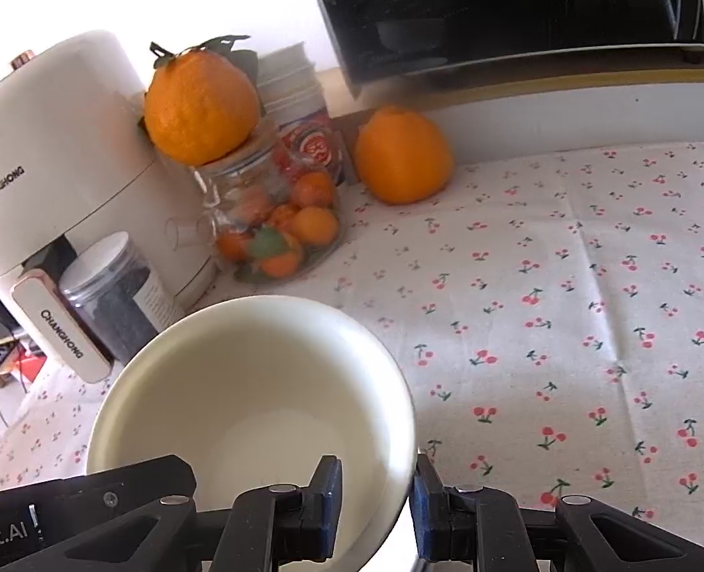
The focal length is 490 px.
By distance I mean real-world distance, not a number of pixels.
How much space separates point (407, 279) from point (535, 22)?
28.3 cm

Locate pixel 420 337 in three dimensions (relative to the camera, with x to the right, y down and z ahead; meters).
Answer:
(0.049, 0.036, 0.347)

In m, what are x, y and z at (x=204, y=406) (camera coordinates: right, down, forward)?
(-0.055, 0.044, 0.174)

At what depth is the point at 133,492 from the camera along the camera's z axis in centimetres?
13.4

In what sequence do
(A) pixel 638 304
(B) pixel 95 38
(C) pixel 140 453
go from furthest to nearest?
(B) pixel 95 38 → (A) pixel 638 304 → (C) pixel 140 453

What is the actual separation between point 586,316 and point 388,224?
0.214 metres

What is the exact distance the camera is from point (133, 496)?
0.133 metres

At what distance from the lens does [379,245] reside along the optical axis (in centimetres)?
45.4

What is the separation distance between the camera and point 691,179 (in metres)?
0.401

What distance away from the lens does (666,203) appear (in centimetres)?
38.4

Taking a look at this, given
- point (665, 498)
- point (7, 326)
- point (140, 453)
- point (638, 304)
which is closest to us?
point (140, 453)

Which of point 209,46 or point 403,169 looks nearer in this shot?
point 209,46

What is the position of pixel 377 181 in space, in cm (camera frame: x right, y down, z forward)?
(2.5, -10.5, 48.5)

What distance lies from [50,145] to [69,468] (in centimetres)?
27.8

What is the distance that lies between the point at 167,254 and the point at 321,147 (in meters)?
0.197

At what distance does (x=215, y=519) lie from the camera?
0.088m

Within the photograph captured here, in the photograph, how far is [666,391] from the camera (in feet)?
0.810

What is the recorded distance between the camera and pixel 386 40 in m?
0.444

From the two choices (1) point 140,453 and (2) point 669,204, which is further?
(2) point 669,204

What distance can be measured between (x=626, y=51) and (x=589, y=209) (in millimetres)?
248

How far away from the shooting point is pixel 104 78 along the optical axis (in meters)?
0.383

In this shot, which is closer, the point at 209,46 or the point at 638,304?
the point at 638,304

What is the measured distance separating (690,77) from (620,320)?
1.157ft
